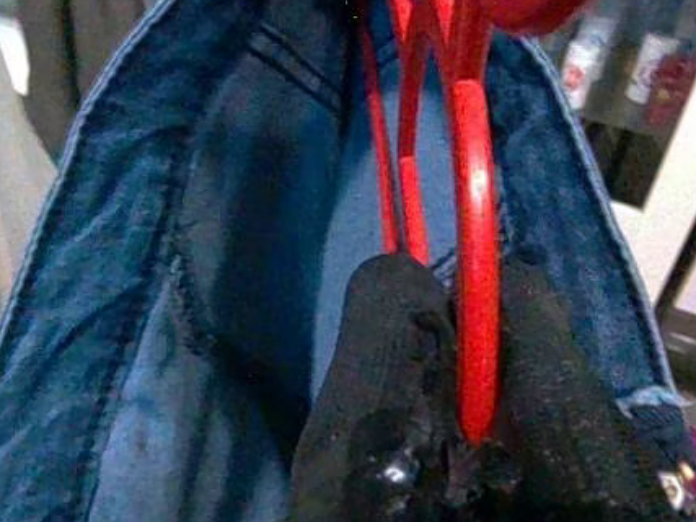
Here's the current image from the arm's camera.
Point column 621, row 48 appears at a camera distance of 0.759 m.
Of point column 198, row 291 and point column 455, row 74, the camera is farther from point column 198, row 291.
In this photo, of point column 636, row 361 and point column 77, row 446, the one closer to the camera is point column 636, row 361.
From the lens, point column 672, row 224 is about 0.777 m away.
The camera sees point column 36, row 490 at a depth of 0.190 m.
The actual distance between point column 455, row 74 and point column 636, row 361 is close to 0.078 m.
